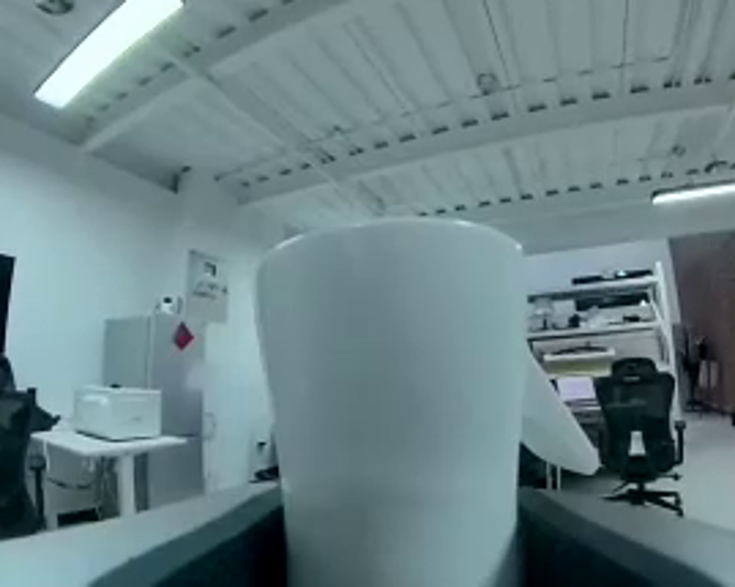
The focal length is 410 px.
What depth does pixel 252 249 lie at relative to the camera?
409.5 cm

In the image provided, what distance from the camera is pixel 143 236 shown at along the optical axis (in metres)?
3.129

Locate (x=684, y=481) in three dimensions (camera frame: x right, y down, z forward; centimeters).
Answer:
(263.7, 162.4, 273.4)

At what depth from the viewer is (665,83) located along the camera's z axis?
2190 mm

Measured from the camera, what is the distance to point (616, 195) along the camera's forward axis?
11.957 feet

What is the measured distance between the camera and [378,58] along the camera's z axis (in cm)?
224.4

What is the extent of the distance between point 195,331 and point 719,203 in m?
5.096

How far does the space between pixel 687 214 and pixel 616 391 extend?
2.610 m

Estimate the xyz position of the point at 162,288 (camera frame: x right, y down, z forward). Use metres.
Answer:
(-1.673, -0.041, 3.237)

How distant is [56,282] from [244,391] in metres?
1.922

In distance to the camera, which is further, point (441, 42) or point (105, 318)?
point (105, 318)

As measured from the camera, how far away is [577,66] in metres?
2.178

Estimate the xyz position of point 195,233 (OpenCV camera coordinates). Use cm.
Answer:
(-147.4, -50.7, 342.1)

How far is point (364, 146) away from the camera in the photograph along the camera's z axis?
3202mm

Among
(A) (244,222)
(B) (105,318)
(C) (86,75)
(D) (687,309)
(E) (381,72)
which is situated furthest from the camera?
(D) (687,309)

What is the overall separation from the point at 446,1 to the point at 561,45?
76.0cm

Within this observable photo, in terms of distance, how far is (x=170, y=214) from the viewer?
3384 mm

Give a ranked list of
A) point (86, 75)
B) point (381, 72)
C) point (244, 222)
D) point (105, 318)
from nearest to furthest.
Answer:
1. point (86, 75)
2. point (381, 72)
3. point (105, 318)
4. point (244, 222)

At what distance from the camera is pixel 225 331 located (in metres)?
3.663

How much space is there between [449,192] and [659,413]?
2760mm

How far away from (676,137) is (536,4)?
2.005 meters

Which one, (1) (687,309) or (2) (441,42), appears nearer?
(2) (441,42)
